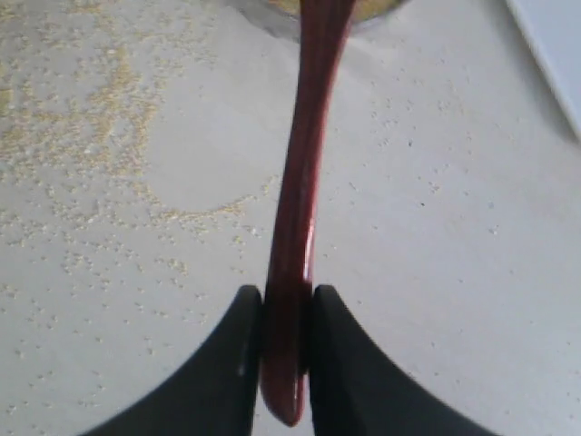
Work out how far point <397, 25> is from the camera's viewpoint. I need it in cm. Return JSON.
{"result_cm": 32.8}
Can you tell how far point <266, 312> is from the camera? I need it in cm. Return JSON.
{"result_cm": 10.7}
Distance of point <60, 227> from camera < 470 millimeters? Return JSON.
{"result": true}
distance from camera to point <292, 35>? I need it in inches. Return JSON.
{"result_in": 12.1}
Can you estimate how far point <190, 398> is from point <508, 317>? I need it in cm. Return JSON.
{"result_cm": 31.0}
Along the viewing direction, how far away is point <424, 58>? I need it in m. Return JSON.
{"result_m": 0.330}
